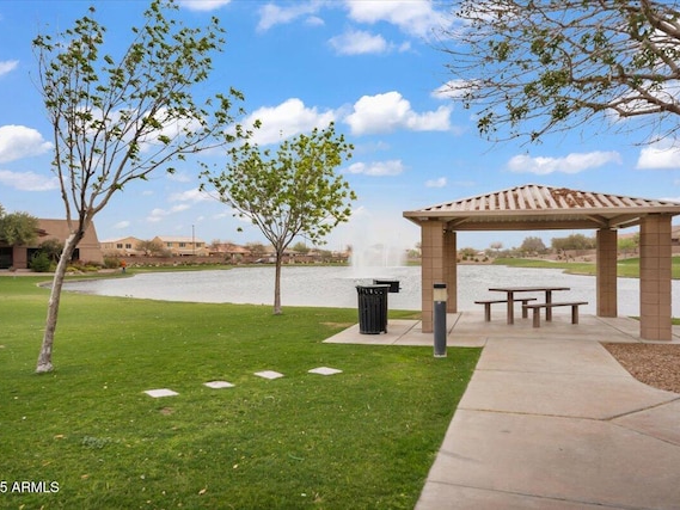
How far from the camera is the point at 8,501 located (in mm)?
3811

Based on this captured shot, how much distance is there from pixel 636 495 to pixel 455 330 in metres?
8.60

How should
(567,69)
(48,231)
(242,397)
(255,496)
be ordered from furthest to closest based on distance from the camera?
(48,231) > (242,397) > (567,69) > (255,496)

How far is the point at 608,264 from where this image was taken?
564 inches

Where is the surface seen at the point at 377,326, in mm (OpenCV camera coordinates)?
(782, 1508, 11553)

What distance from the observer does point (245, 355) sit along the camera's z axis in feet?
30.4

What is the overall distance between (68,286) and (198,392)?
35.6 meters

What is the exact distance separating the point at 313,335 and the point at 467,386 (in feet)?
17.2

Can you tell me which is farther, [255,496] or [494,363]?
[494,363]

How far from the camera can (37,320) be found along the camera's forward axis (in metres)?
16.0

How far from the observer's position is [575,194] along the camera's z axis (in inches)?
483

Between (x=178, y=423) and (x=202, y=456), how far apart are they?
106cm

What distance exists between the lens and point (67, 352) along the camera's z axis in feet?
32.9

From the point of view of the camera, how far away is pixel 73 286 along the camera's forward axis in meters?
38.2

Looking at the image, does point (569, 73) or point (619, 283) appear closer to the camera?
point (569, 73)

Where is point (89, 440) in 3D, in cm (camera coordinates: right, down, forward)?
(-221, 163, 491)

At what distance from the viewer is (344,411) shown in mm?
5665

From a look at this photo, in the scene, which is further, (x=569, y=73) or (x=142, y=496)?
(x=569, y=73)

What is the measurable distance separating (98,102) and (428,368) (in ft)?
21.1

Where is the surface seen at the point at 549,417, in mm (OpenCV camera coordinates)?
(2118, 1645, 5514)

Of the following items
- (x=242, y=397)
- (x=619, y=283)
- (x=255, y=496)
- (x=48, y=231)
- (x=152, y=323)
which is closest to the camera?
(x=255, y=496)

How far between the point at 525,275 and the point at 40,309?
40.7m

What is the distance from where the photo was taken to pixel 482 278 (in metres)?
44.5
